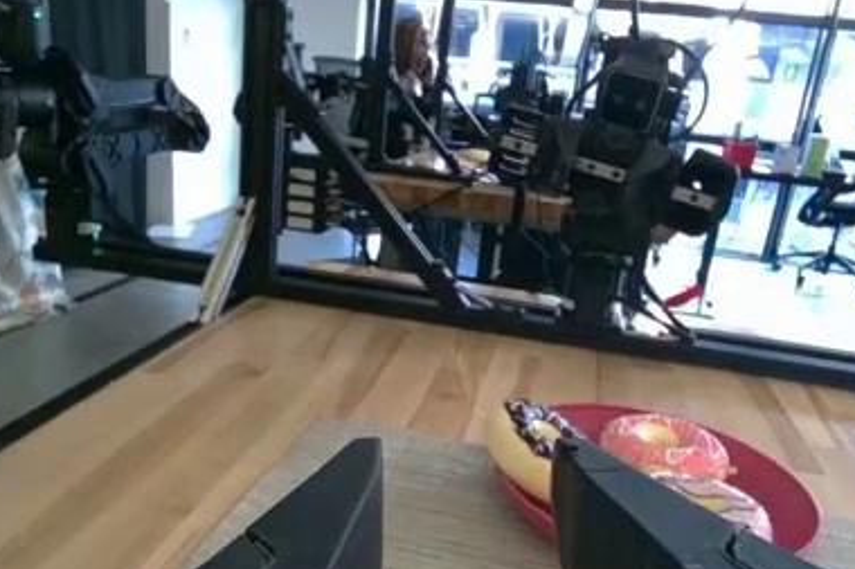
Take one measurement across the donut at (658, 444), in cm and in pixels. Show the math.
Physical size ~ 7.8 cm
Edge pixels: (601, 440), (722, 449)
Size in pixels = sqrt((722 - 601)**2 + (449 - 440)**2) = 121 px
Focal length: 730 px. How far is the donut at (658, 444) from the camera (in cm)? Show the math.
Distance = focal length * physical size / size in pixels = 730 * 7.8 / 121 = 47.1 cm
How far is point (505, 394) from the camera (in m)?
0.616
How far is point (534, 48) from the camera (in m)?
3.584
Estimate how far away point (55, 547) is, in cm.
37.4
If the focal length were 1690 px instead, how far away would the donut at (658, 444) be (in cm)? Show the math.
Distance = focal length * physical size / size in pixels = 1690 * 7.8 / 121 = 108.9 cm
